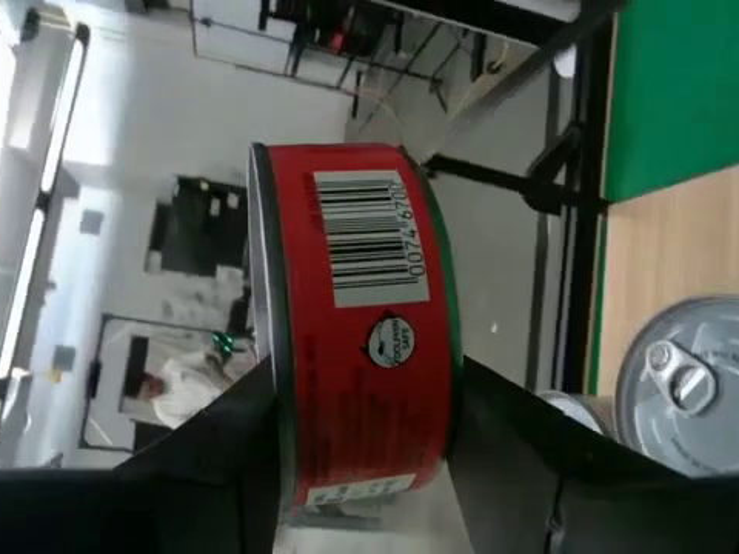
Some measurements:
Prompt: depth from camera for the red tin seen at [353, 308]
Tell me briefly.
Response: Depth: 82 millimeters.

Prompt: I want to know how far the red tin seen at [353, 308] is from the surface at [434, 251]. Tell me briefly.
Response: My estimate is 18 millimeters.

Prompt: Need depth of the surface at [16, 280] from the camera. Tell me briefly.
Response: Around 3346 millimeters.

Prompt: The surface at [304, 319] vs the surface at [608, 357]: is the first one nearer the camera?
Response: yep

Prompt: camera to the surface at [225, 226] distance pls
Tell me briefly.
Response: It's about 3028 millimeters away.

